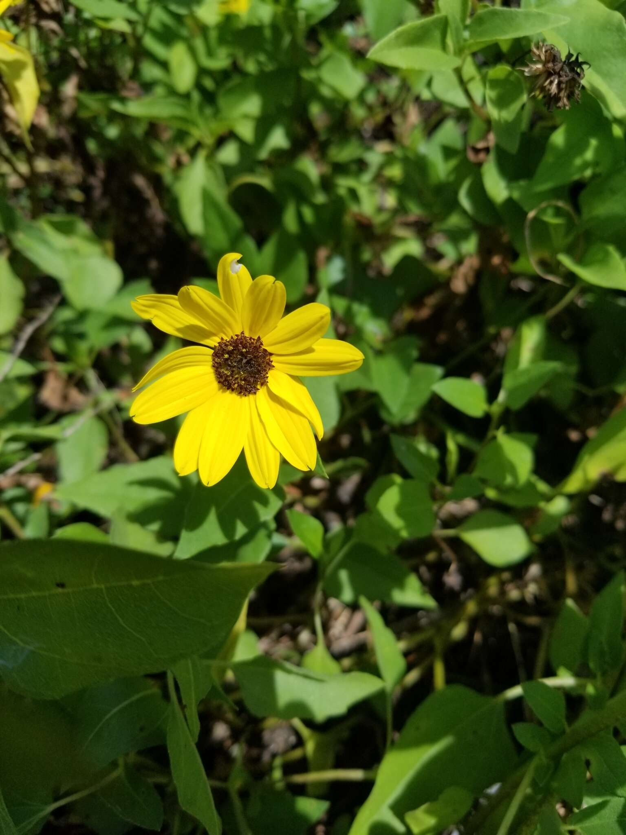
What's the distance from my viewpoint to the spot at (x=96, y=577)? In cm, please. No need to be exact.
roughly 23 centimeters
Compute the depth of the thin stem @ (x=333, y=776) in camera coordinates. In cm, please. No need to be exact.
roughly 33 centimeters
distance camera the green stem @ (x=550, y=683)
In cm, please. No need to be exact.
roughly 30 centimeters
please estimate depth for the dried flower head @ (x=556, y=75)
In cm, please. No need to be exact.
roughly 27 centimeters
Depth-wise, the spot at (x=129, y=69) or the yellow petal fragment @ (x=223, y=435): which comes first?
the yellow petal fragment @ (x=223, y=435)
